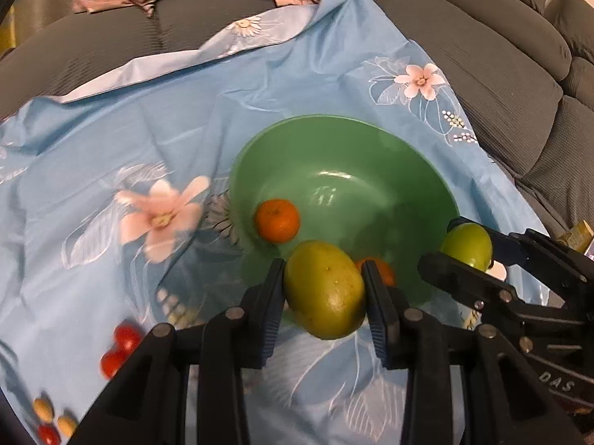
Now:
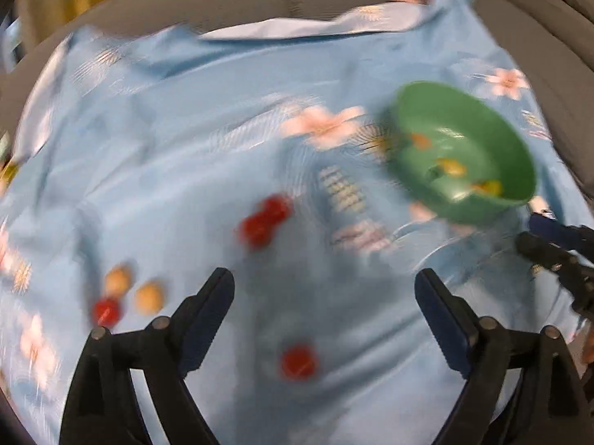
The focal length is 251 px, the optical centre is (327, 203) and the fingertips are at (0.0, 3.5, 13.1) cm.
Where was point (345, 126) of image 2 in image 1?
[185, 212]
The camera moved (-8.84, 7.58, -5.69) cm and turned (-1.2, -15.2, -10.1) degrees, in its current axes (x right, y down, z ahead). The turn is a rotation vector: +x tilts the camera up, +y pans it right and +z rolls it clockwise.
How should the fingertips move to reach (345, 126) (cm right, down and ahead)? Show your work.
In image 1: (185, 212)
Lens distortion: too large to triangulate
Depth ≈ 28.3 cm
Right of the camera ≈ 2.1 cm
Down from the camera ≈ -9.1 cm
Offset = (right, down, depth) - fingertips = (2.1, -9.1, 28.3) - (0.0, 3.5, 13.1) = (2.1, -12.6, 15.2) cm
Between the fingers? no
